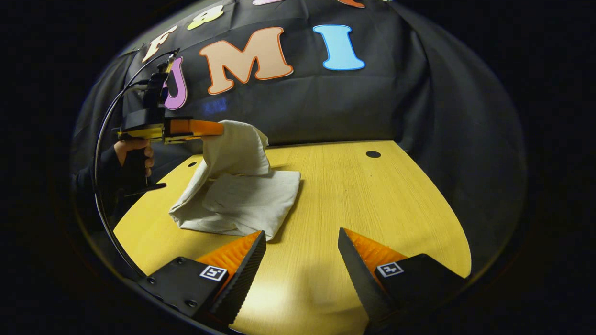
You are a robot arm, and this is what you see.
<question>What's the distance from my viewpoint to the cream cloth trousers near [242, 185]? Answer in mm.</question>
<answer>Maybe 395 millimeters.</answer>
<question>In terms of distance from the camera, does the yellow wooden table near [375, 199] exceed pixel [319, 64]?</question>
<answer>No.</answer>
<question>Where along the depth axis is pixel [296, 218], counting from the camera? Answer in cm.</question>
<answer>Estimated at 31.4 centimeters.</answer>
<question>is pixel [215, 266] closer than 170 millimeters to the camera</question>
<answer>Yes.</answer>
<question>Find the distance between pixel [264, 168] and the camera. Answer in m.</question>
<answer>Estimated at 0.427 meters.</answer>
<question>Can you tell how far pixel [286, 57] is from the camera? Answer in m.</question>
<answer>About 0.436 meters from the camera.</answer>
